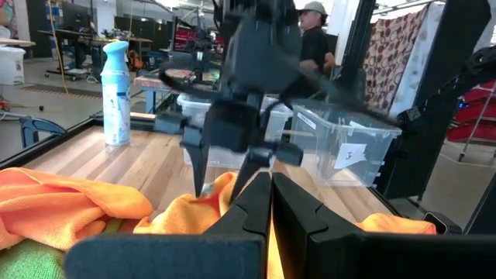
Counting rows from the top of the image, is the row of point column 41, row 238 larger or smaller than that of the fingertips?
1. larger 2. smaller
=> 1.
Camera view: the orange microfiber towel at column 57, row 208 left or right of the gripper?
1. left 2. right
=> 1.
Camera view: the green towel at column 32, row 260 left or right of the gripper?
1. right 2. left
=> 2.
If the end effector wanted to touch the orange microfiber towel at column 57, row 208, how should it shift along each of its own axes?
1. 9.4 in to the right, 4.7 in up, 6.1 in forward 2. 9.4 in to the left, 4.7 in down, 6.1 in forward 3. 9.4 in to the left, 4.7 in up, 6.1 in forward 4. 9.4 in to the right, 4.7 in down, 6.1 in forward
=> 2.
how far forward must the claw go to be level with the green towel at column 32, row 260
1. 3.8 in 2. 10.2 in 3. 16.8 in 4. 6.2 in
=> 1.
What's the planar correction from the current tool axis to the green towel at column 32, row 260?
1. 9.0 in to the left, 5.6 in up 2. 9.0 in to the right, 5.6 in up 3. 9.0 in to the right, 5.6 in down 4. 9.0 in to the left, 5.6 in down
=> 4.
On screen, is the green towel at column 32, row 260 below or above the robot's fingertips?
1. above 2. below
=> 2.
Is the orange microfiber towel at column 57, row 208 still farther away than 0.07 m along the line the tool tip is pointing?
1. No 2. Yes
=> 2.
